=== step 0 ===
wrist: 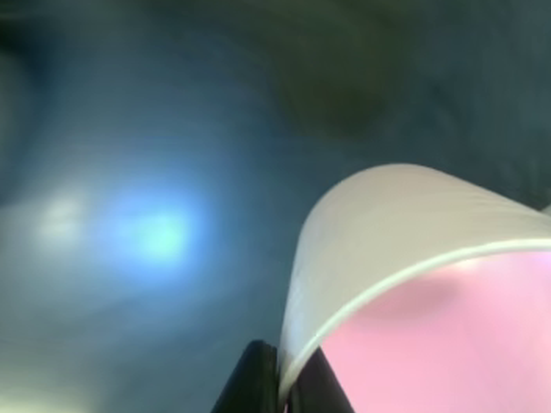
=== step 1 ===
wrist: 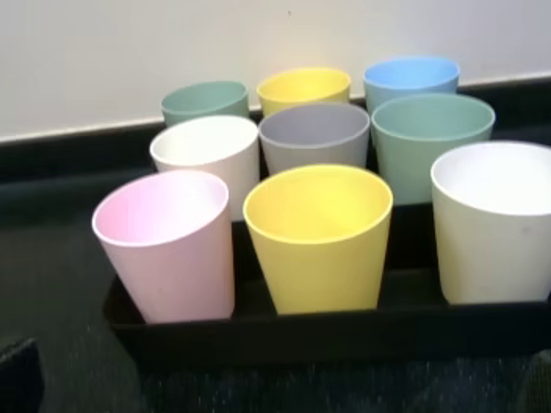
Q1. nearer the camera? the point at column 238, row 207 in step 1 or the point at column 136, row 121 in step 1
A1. The point at column 238, row 207 in step 1

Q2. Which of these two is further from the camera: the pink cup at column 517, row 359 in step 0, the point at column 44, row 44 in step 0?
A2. The point at column 44, row 44 in step 0

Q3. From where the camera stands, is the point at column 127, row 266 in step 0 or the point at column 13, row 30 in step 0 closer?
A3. The point at column 13, row 30 in step 0

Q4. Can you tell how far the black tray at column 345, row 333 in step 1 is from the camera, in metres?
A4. 0.267 m

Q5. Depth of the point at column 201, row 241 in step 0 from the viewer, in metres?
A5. 0.243 m

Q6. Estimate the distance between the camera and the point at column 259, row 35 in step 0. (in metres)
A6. 0.216 m

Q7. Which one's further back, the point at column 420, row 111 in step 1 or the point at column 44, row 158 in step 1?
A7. The point at column 44, row 158 in step 1

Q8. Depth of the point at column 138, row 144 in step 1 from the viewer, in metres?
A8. 0.491 m

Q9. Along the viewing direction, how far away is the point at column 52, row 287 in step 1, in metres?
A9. 0.371 m

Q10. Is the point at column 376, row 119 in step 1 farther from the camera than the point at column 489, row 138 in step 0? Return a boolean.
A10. True

